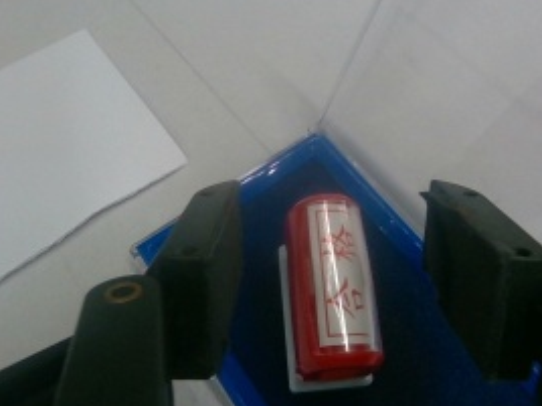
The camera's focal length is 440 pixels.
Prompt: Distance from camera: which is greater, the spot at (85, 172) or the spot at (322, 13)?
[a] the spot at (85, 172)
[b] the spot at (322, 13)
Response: b

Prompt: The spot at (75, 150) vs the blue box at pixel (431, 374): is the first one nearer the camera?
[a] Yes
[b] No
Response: b

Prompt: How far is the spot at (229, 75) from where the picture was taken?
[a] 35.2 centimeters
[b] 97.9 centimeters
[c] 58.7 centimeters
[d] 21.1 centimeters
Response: d

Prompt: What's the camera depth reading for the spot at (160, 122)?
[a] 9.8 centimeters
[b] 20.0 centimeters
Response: b

